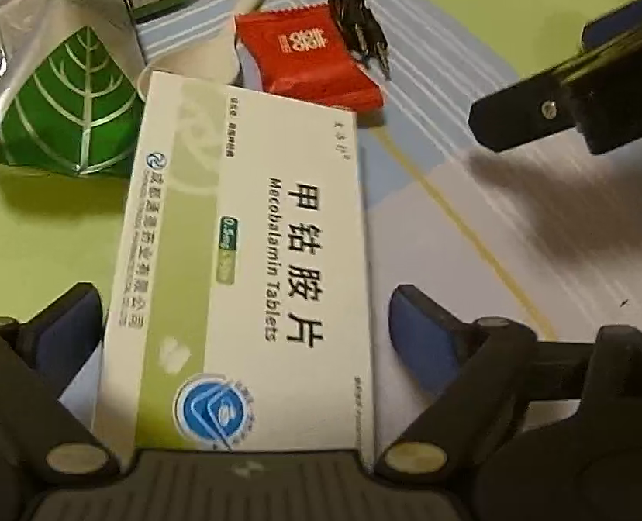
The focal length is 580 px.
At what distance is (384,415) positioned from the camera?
0.551 feet

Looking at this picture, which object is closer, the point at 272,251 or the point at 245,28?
the point at 272,251

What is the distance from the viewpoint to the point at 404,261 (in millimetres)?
198

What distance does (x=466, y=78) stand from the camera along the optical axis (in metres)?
0.238

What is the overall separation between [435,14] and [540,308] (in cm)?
15.0

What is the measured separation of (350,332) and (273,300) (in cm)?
2.2

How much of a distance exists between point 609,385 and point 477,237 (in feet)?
0.406

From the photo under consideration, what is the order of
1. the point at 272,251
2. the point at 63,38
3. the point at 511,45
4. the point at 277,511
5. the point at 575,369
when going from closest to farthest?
the point at 277,511, the point at 575,369, the point at 272,251, the point at 63,38, the point at 511,45

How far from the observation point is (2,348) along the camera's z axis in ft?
0.284

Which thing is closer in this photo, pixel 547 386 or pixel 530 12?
pixel 547 386

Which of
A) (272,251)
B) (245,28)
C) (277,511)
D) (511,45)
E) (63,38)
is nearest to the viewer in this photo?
(277,511)

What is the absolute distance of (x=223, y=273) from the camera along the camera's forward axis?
152 millimetres

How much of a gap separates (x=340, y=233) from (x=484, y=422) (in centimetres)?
9.7

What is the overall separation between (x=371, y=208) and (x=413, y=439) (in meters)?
0.142

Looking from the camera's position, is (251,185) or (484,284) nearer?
(251,185)

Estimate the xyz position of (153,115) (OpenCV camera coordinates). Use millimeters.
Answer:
(-50, -43, 166)

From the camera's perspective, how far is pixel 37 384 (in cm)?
7.8

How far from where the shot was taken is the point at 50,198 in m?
0.204

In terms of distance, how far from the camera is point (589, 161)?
0.219 meters

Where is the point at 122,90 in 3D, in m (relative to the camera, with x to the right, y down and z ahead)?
(-0.072, -0.061, 0.197)

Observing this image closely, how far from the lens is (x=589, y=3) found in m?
0.266

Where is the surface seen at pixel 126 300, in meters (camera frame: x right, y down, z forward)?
(-0.049, 0.011, 0.141)

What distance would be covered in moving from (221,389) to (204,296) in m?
0.025
